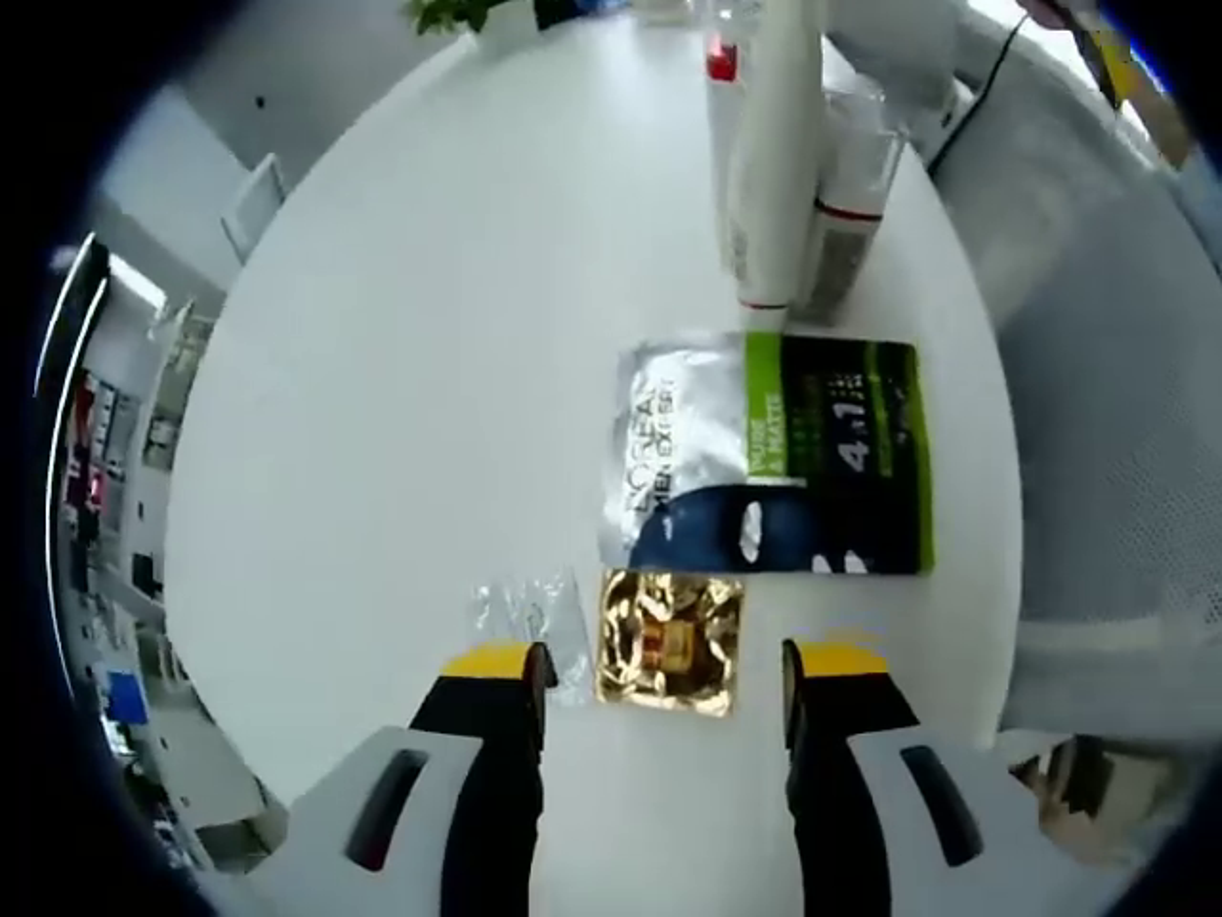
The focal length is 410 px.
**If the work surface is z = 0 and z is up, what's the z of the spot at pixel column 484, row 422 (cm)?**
0.0 cm

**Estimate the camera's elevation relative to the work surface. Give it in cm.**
18.3 cm

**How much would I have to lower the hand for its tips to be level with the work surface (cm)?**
5.3 cm

